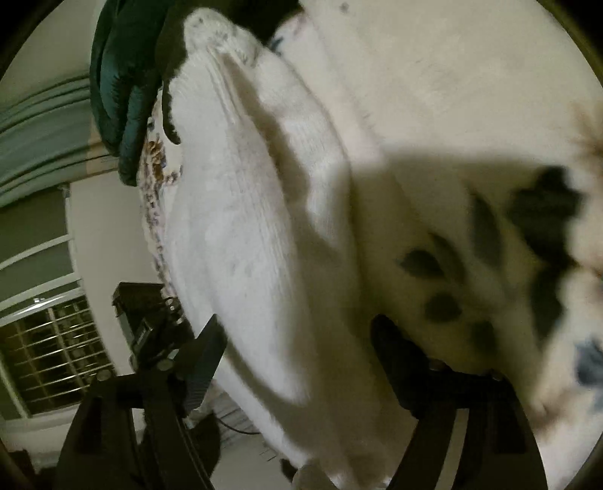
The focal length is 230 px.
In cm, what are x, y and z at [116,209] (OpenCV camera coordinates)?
(-101.4, -26.0, 97.0)

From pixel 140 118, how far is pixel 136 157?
0.296 m

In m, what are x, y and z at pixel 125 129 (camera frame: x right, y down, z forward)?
(-0.592, -0.432, 0.531)

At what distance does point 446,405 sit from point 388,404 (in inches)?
2.28

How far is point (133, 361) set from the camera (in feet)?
0.774

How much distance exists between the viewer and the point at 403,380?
7.2cm

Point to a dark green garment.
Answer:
(121,87)

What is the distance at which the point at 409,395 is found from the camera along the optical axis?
0.067 meters

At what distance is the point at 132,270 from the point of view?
1.017 metres

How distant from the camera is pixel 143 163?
2.241 ft

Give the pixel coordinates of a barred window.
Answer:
(49, 362)

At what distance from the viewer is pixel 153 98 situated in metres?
0.419

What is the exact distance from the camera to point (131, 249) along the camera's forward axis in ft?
3.353

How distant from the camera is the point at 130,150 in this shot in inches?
24.84

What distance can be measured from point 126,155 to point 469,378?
1.057 meters

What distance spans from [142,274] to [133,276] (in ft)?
0.189
